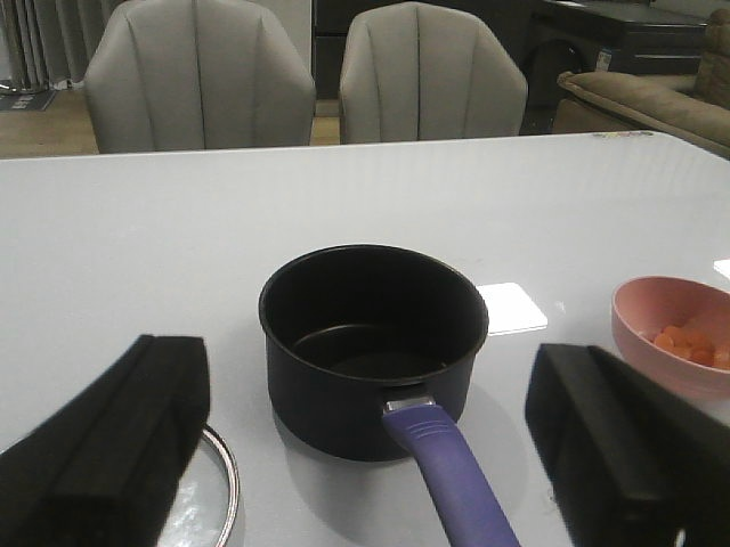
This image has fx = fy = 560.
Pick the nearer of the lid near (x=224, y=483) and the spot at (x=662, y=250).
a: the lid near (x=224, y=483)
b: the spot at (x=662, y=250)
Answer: a
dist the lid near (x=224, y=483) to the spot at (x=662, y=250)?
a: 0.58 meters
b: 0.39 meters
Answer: a
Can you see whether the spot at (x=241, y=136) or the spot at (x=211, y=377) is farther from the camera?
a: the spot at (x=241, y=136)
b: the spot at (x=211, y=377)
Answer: a
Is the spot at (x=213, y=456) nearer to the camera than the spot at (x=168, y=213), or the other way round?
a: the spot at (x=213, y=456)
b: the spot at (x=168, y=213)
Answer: a
